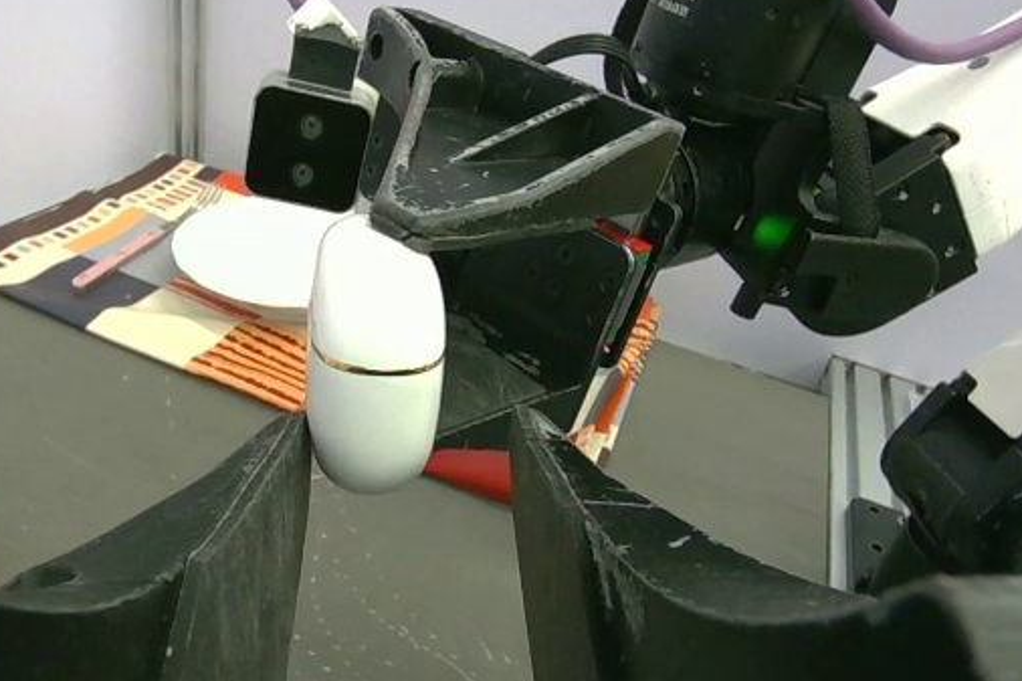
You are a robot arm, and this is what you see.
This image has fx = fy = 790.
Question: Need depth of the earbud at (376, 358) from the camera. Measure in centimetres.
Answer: In this image, the depth of the earbud at (376, 358) is roughly 12.4 centimetres.

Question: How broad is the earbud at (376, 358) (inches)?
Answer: Width-wise, the earbud at (376, 358) comes in at 0.9 inches.

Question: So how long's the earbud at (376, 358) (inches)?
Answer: The span of the earbud at (376, 358) along its longest direction is 1.7 inches.

